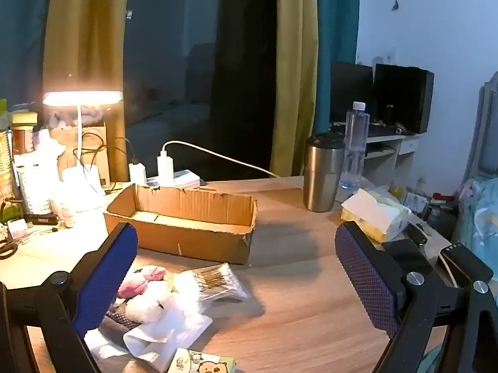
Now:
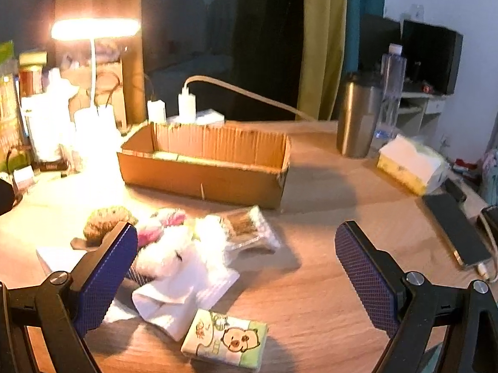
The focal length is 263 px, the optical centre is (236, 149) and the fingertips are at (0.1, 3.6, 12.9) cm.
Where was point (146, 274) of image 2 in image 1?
[134, 320]
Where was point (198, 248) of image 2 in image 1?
[176, 299]
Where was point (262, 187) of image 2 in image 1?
[231, 246]
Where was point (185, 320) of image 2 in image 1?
[167, 356]
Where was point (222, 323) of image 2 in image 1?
[198, 358]
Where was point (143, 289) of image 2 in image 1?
[132, 331]
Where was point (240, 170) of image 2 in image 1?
[211, 232]
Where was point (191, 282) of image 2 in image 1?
[172, 326]
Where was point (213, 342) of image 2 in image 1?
[190, 372]
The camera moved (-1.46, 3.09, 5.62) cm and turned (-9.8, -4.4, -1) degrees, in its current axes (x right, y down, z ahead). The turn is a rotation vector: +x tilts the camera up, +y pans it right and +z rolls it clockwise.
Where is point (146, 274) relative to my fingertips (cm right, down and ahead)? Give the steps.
In image 1: (134, 320)
Lens distortion: too large to triangulate
Estimated depth ≈ 23.1 cm
Right of the camera ≈ -9.0 cm
Down from the camera ≈ 12.6 cm
Offset = (right, down, depth) - fingertips = (-9.0, 12.6, 23.1) - (0.1, 3.6, 12.9) = (-9.1, 9.0, 10.2) cm
Between the fingers? no
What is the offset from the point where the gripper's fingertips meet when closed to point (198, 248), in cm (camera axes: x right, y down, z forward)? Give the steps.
In image 1: (176, 299)
Lens distortion: too large to triangulate
Estimated depth ≈ 26.2 cm
Right of the camera ≈ -4.0 cm
Down from the camera ≈ 10.5 cm
Offset = (right, down, depth) - fingertips = (-4.0, 10.5, 26.2) - (0.1, 3.6, 12.9) = (-4.1, 6.9, 13.3) cm
Between the fingers? no
